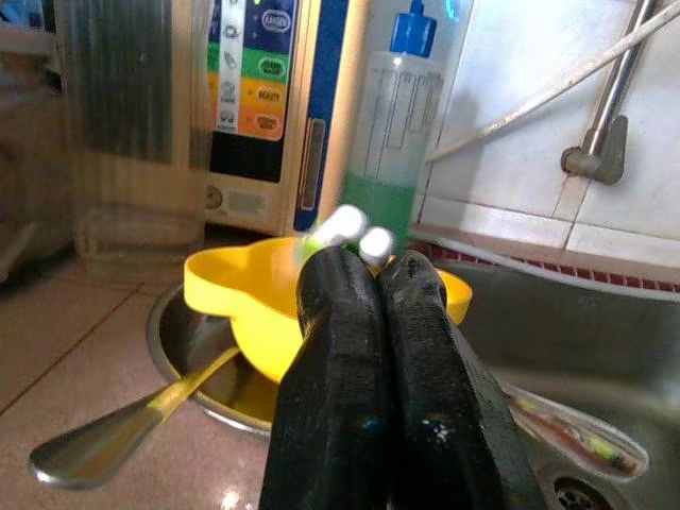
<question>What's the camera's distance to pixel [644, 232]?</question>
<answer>0.542 m</answer>
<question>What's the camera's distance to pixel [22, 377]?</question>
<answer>0.199 m</answer>
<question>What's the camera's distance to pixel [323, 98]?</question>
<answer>0.314 m</answer>
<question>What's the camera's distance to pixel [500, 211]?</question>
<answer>0.533 m</answer>
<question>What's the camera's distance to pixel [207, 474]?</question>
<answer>0.168 m</answer>
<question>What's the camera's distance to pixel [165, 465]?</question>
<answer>0.169 m</answer>
